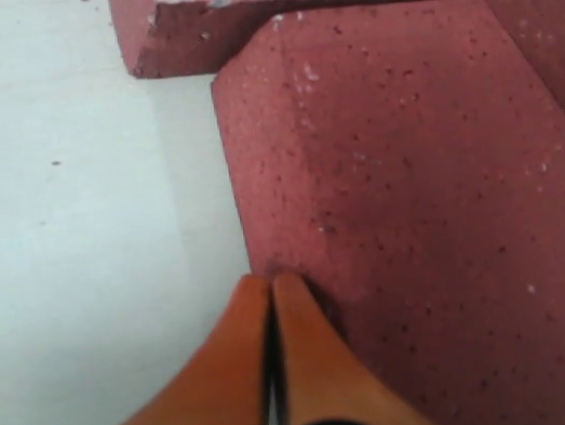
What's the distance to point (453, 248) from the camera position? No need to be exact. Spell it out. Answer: Five inches.
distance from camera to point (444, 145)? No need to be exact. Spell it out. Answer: Five inches.
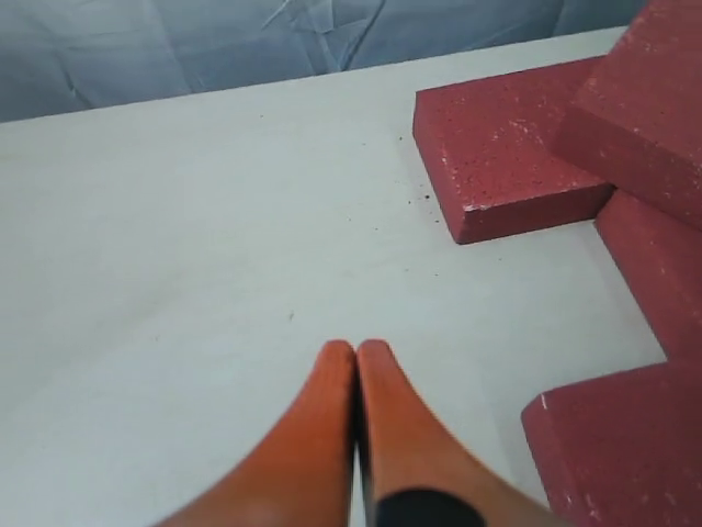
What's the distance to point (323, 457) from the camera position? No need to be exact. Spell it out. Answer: Three inches.
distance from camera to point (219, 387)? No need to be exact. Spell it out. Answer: Fourteen inches.
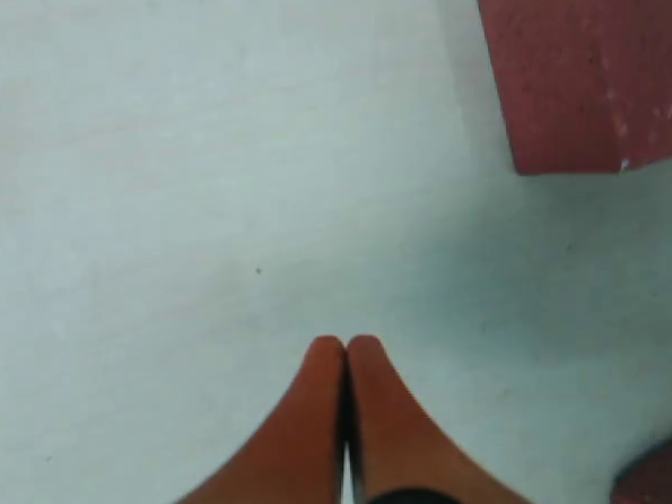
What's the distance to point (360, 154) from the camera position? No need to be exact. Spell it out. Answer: Seven inches.
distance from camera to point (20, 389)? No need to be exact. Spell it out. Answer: Six inches.
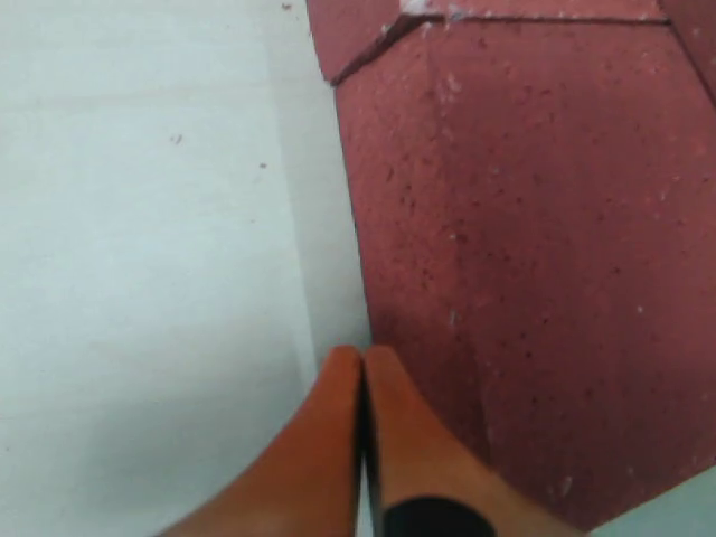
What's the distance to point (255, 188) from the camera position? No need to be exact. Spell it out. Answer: Six inches.
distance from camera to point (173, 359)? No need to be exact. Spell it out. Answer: Five inches.
